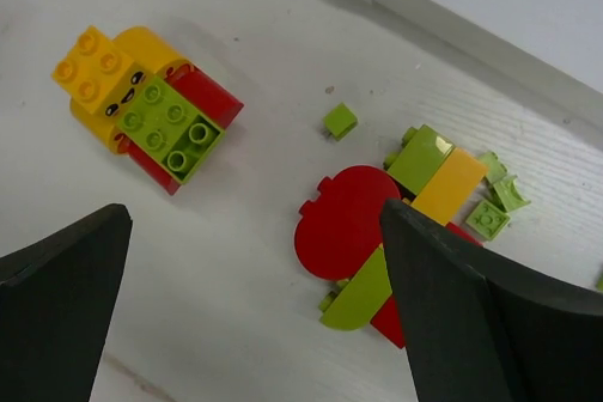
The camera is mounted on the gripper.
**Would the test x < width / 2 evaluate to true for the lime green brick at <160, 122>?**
yes

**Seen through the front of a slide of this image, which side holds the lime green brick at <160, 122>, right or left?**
left

